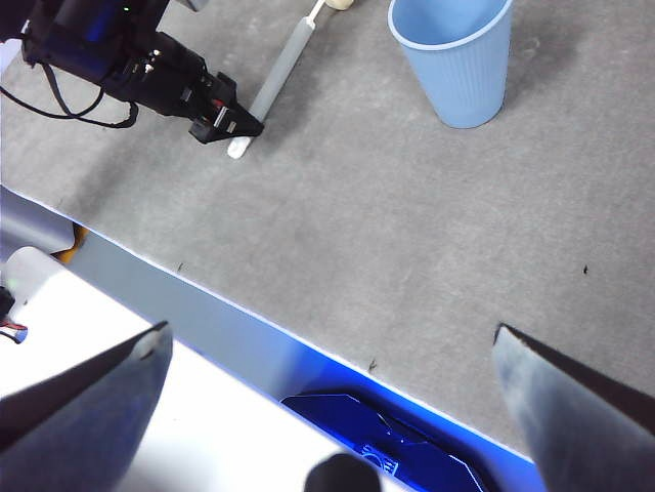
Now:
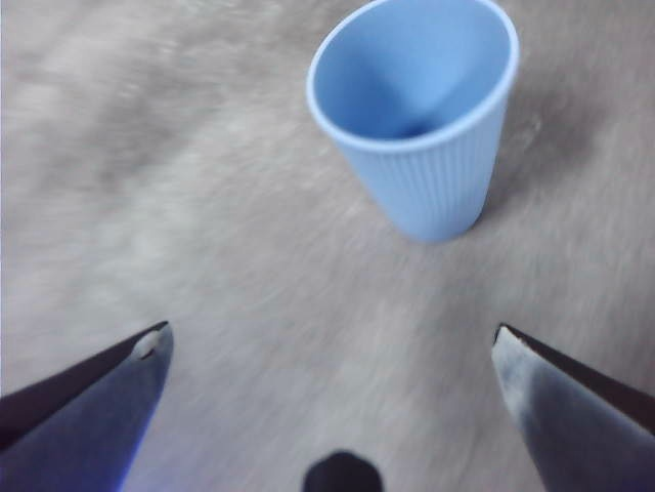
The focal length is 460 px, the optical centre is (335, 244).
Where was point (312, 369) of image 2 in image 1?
[394, 216]
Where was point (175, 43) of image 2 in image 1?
[259, 20]
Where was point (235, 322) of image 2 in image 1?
[338, 197]
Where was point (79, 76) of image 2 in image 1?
hidden
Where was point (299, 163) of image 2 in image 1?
[368, 91]
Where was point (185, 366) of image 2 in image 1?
[307, 228]
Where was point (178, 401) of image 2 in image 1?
[306, 248]
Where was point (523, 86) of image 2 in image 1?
[526, 18]
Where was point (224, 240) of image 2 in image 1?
[321, 149]
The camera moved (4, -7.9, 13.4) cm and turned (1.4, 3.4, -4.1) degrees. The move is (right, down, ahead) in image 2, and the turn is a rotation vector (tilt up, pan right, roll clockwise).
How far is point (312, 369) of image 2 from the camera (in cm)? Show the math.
In image 1: (394, 216)
Lens distortion: small
Corrected for the turn = (394, 216) rotated by (-1.4, -3.4, 4.1) degrees = (368, 231)
Parallax in y = 231 - 369 = -138 px
Pixels from centre = 231 - 244 = -13 px
Depth = (focal length × move down - pixels from centre × move ahead) / parallax = (460 × (-7.9) - (-13) × 13.4) / (-138) = (-3634 - (-174.2)) / (-138) = -3459.8 / (-138) = 25.1 cm
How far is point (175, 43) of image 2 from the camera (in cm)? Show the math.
In image 1: (259, 20)
Lens distortion: small
Corrected for the turn = (259, 20) rotated by (-1.4, -3.4, 4.1) degrees = (248, 26)
Parallax in x = 248 - 175 = 73 px
Pixels from centre = 248 - 335 = -87 px
Depth = (focal length × move right - pixels from centre × move ahead) / parallax = (460 × 4 - (-87) × 13.4) / 73 = (1840 - (-1165.8)) / 73 = 3005.8 / 73 = 41.2 cm
